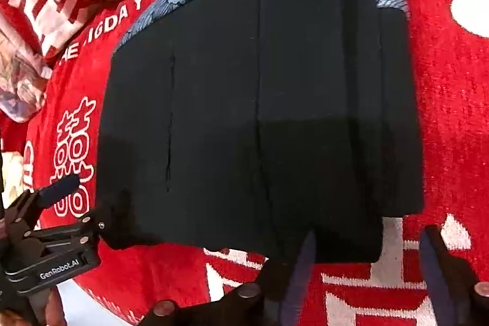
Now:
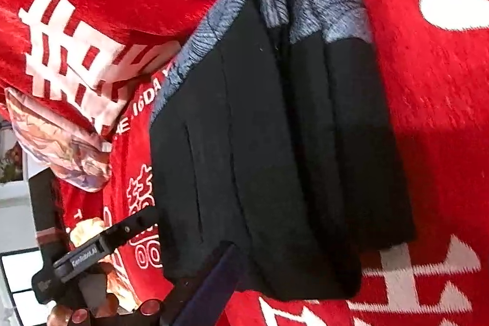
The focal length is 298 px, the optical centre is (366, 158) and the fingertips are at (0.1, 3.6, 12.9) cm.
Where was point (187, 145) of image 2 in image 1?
[169, 79]
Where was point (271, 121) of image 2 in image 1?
[326, 69]
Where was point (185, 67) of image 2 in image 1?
out of view
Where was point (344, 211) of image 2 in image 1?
[381, 177]
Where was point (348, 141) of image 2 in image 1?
[391, 104]
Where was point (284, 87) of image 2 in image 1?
[343, 36]
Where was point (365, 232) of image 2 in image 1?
[391, 202]
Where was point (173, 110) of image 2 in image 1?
[159, 35]
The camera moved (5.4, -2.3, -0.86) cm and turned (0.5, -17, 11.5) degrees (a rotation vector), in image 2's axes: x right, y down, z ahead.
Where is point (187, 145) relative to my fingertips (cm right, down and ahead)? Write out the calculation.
Same point in image 1: (169, 79)
Lens distortion: large, but it mostly cancels out here
Corrected for the turn = (169, 79) rotated by (-0.5, 17, -11.5) degrees = (268, 119)
Parallax in x = 268 - 187 = 81 px
Pixels from centre = 268 - 366 = -98 px
Depth = (focal length * move right - pixels from centre * move ahead) / parallax = (298 * 5.4 - (-98) * (-0.86)) / 81 = (1609.2 - 84.28) / 81 = 1524.92 / 81 = 18.8 cm
Right of the camera ≈ -13.0 cm
Down from the camera ≈ -0.9 cm
Offset = (right, down, depth) - fingertips = (-13.0, -0.9, 18.8) - (0.1, 3.6, 12.9) = (-13.1, -4.5, 5.9) cm
Would closing now pinch that exact spot? no
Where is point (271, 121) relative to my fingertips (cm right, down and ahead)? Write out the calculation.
Same point in image 1: (326, 69)
Lens distortion: small
Corrected for the turn = (326, 69) rotated by (-0.5, 17, -11.5) degrees = (398, 73)
Parallax in x = 398 - 271 = 127 px
Pixels from centre = 398 - 366 = 32 px
Depth = (focal length * move right - pixels from centre * move ahead) / parallax = (298 * 5.4 - 32 * (-0.86)) / 127 = (1609.2 - (-27.52)) / 127 = 1636.72 / 127 = 12.9 cm
Right of the camera ≈ -4.3 cm
Down from the camera ≈ -1.7 cm
Offset = (right, down, depth) - fingertips = (-4.3, -1.7, 12.9) - (0.1, 3.6, 12.9) = (-4.4, -5.3, 0.0) cm
Would closing now pinch that exact spot? no
